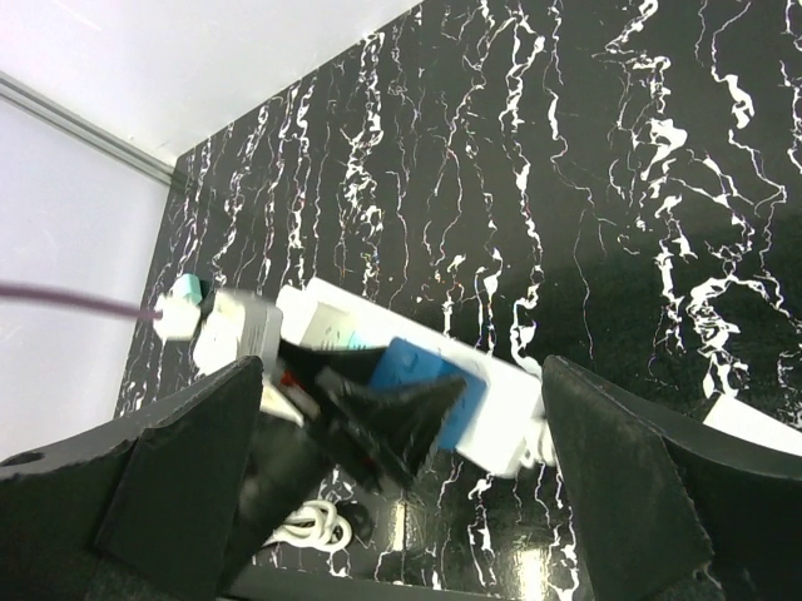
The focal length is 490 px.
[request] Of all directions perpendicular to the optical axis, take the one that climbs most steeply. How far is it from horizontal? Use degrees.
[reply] About 42 degrees
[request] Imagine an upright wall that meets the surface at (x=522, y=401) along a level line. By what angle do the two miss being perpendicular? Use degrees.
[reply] About 10 degrees
